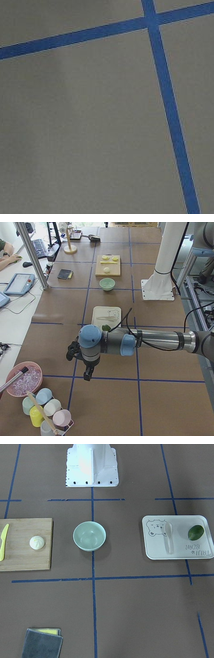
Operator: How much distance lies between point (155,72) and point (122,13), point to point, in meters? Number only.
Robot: 0.057
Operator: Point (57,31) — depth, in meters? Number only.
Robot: 0.378
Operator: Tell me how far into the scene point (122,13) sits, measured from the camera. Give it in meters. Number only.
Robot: 0.374
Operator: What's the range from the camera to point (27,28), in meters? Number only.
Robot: 0.380
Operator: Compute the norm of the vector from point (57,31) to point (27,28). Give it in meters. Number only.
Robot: 0.026
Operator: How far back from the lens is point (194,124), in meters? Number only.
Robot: 0.371
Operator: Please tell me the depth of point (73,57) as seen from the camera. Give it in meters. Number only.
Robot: 0.377
